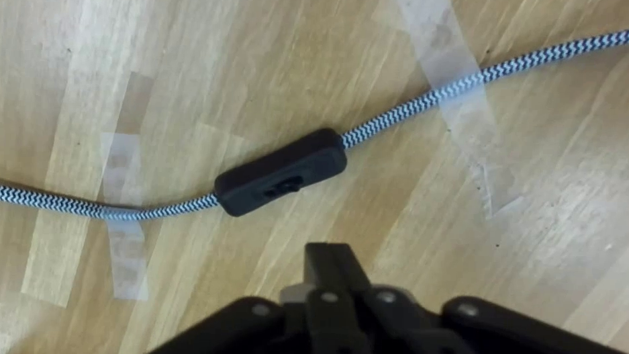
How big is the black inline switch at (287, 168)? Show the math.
True size ≈ 5.7 cm
Edge pixels: (217, 199), (342, 145)
Size in pixels = √((342 − 217)² + (199 − 145)²) = 136 px
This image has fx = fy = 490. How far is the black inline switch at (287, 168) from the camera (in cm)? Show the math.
Distance = focal length × true size / size in pixels = 490 × 5.7 / 136 = 20.5 cm
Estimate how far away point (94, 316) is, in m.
0.264
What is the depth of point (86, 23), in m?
0.202
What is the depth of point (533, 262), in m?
0.236
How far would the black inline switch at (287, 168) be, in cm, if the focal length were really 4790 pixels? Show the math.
Distance = focal length × true size / size in pixels = 4790 × 5.7 / 136 = 200.8 cm
